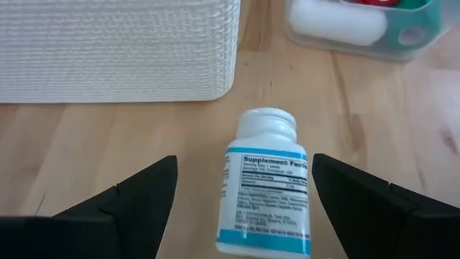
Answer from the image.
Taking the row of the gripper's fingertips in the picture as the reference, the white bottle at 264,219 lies below it.
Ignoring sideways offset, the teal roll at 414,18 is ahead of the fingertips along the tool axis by 3.9 inches.
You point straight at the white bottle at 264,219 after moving 0.3 inches to the right and 1.1 inches down.
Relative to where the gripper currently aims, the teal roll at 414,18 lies 5.2 inches to the right and 2.9 inches up.
